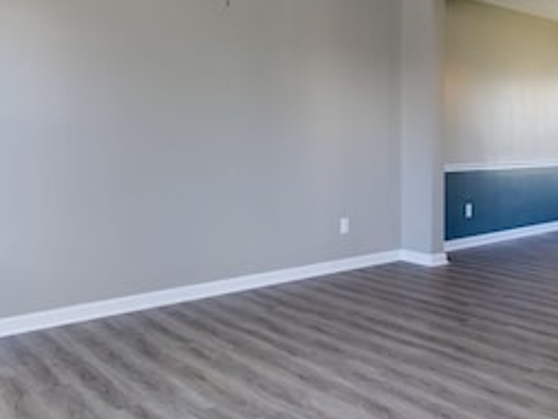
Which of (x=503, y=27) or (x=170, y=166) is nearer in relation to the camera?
(x=170, y=166)

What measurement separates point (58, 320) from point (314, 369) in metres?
1.62

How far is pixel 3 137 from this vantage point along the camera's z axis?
3.41 m

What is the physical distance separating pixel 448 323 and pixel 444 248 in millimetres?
2014

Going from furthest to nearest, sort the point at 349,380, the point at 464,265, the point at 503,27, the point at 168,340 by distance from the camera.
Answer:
the point at 503,27 > the point at 464,265 > the point at 168,340 > the point at 349,380

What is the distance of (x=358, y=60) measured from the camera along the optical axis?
4956mm

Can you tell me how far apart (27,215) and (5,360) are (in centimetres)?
79

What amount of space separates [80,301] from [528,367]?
2556mm

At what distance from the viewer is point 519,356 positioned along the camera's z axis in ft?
10.1

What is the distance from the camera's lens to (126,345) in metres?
3.38

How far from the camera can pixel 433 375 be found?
9.39 ft

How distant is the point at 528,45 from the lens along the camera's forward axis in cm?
653

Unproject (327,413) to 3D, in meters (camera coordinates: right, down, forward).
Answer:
(0.21, 0.81, 2.53)

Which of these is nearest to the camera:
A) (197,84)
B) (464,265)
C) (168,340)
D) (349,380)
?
(349,380)

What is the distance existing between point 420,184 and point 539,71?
2.80 meters

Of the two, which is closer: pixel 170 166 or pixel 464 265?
pixel 170 166

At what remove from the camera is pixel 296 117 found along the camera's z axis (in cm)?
461

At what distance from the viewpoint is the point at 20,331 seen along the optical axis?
11.8ft

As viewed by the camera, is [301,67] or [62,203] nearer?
[62,203]

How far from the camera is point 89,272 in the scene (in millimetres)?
3790

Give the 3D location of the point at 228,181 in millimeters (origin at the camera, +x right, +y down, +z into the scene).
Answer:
(-340, -219, 4290)

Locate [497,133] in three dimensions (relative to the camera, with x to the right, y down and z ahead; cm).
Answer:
(243, -85, 630)

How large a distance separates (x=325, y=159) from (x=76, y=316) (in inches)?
85.0
